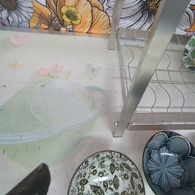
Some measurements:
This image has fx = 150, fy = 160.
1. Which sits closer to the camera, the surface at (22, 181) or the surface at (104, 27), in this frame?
surface at (22, 181)
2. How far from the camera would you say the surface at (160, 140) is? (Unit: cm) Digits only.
29.5
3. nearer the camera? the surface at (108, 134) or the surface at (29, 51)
surface at (108, 134)
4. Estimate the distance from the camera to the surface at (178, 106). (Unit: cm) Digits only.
38.1
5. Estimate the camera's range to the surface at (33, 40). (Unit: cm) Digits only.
47.0
